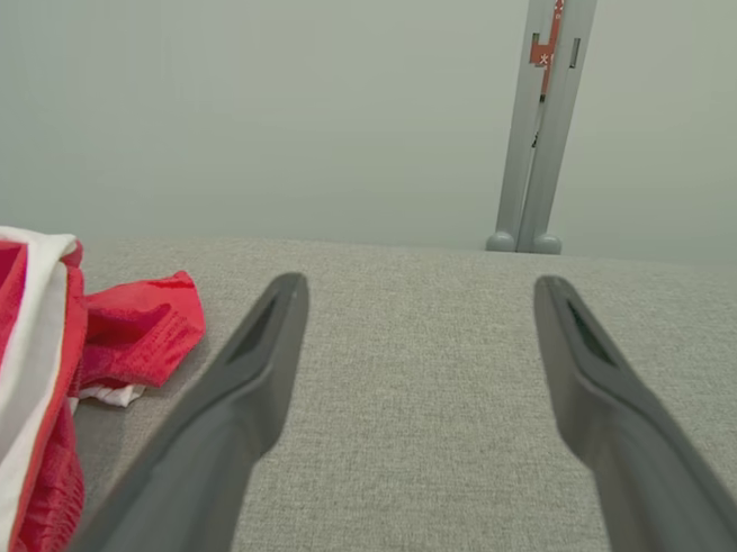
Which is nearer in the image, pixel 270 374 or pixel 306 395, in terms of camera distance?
pixel 270 374

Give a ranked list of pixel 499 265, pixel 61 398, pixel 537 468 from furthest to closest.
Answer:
pixel 499 265
pixel 537 468
pixel 61 398

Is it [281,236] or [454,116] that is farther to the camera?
[281,236]

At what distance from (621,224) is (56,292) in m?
0.712

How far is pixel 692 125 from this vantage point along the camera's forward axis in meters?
0.669

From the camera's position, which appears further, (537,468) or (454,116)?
(454,116)

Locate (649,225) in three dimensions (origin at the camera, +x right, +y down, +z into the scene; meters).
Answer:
(0.394, -0.071, 0.741)

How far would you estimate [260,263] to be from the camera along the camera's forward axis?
0.405m

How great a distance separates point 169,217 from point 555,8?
558 mm

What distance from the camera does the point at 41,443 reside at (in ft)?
0.630

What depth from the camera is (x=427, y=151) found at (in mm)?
702

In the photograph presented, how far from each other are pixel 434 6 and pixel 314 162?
239 millimetres

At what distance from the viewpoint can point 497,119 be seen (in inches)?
26.71

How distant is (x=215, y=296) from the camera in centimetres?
36.1

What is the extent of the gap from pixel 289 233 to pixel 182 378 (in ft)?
1.598

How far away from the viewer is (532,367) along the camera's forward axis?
299 mm

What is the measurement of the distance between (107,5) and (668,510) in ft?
2.422

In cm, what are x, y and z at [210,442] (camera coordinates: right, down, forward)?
(-2.0, 2.1, 7.2)

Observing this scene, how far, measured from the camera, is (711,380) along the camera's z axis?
290mm

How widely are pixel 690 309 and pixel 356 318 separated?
8.90 inches

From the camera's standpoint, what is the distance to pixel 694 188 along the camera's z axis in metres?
0.710

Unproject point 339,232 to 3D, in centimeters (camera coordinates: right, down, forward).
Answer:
(-3.9, -6.2, 76.2)

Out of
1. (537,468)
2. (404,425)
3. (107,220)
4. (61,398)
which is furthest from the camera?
(107,220)
